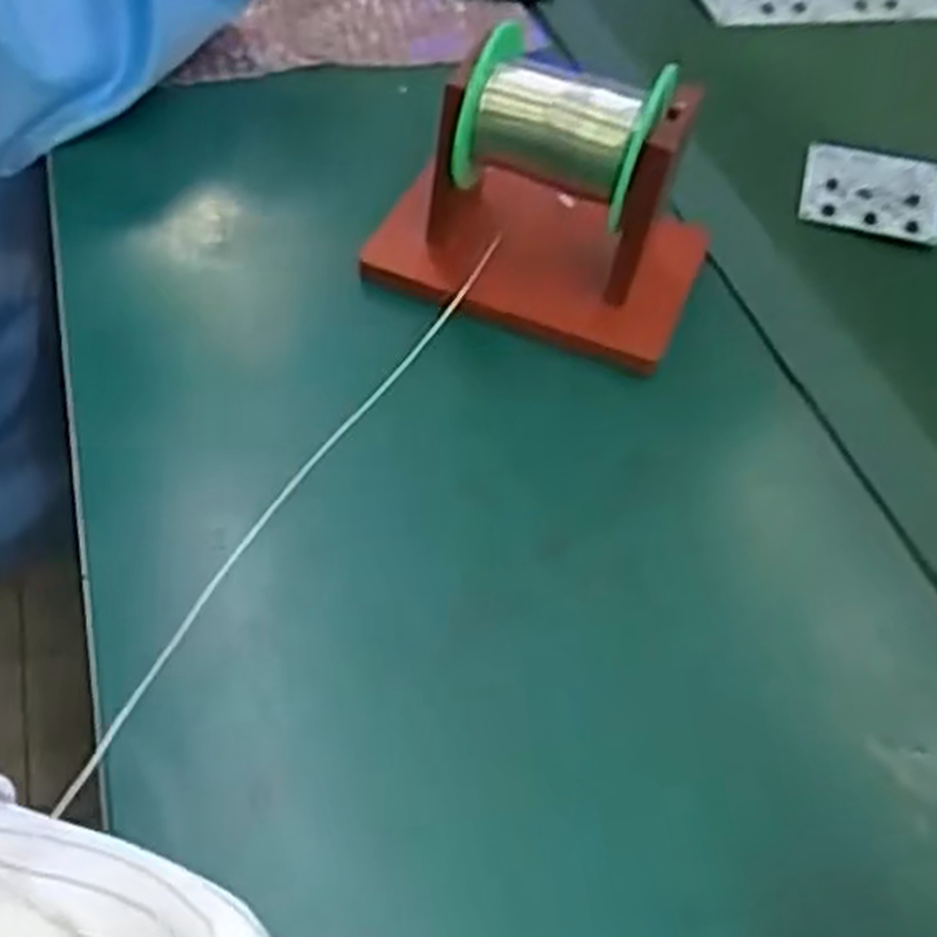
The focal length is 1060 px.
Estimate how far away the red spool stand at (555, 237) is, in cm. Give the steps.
Opposite edges: (417, 176), (700, 272)
True span ≈ 12.7 cm
Apparent span = √((700 − 417)² + (272 − 176)²) = 299 px
Distance = focal length × true span / apparent span = 1060 × 12.7 / 299 = 45.0 cm
